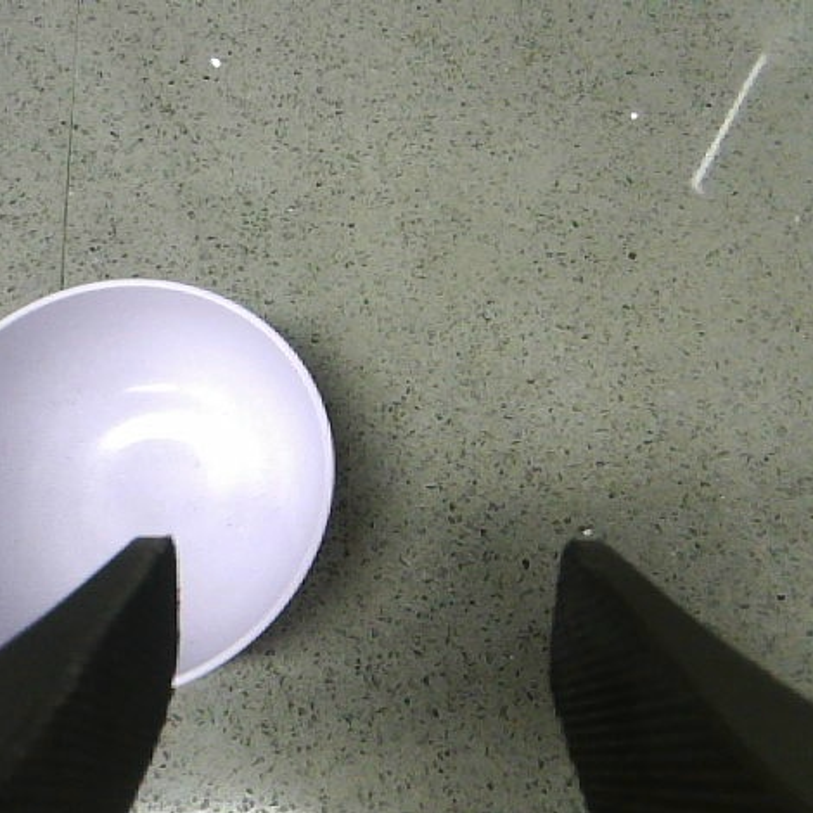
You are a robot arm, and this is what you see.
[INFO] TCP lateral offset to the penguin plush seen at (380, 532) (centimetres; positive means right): not in view
